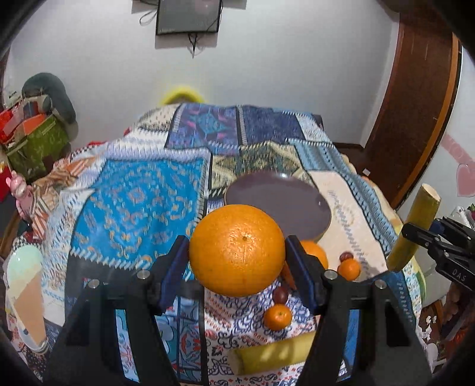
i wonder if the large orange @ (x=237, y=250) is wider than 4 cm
Yes.
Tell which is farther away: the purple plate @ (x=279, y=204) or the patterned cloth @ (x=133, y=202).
The purple plate, it's more distant.
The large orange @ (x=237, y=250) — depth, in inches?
Roughly 3.7 in from the viewpoint.
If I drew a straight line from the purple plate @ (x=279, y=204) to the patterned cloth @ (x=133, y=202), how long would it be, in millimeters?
Around 257 mm, point to point.
